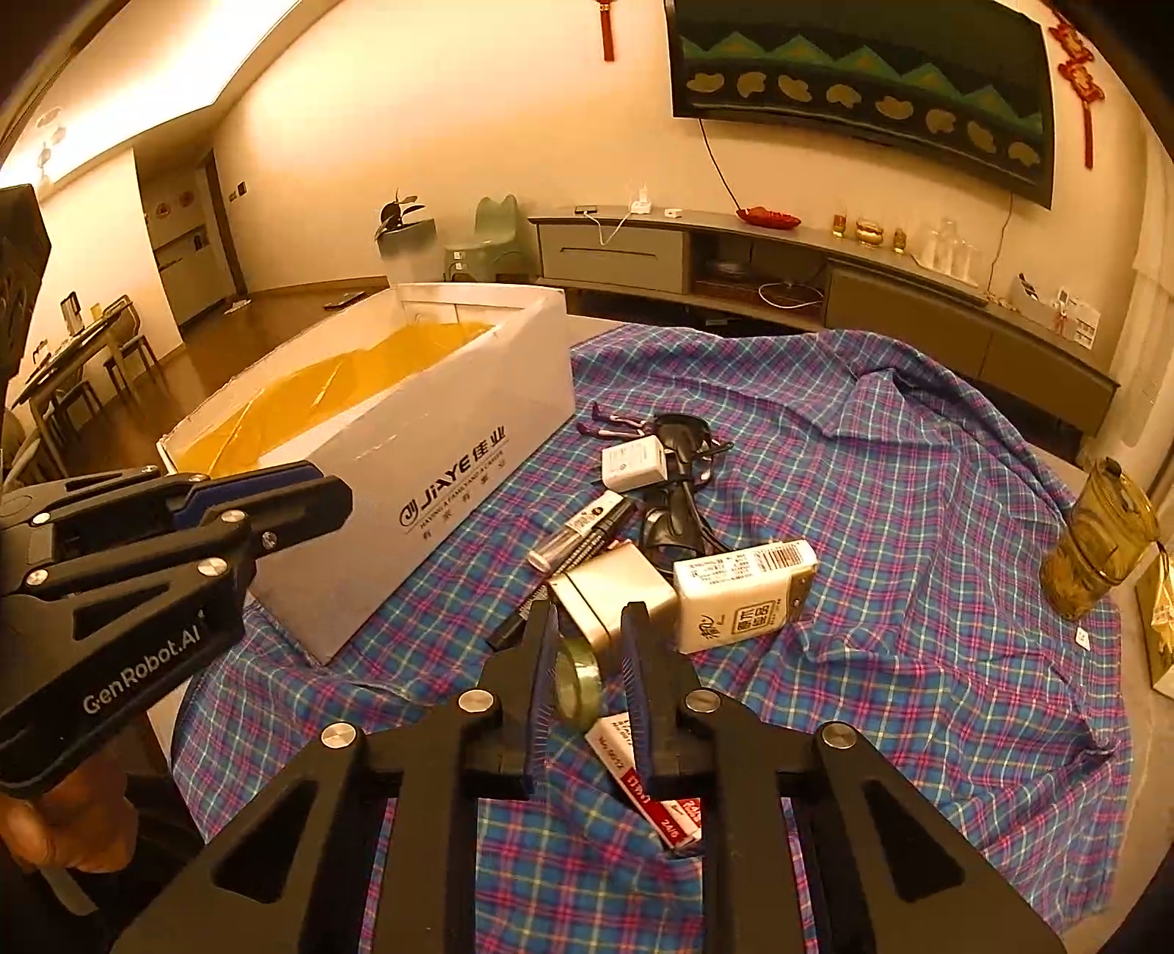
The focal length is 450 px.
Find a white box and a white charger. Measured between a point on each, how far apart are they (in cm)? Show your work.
White box: pixel (739, 594), depth ≈ 20.9 cm
White charger: pixel (633, 465), depth ≈ 31.6 cm
Difference across the image ≈ 8.2 cm
Depth difference = 31.6 - 20.9 = 10.7 cm
Total distance = sqrt(difference across the image^2 + depth difference^2) = sqrt(8.2^2 + 10.7^2) = 13.5 cm
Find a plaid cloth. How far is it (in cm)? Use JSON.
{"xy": [931, 641], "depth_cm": 21.4}
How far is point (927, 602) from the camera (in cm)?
23.6
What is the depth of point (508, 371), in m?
0.31
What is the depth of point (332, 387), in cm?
40.5
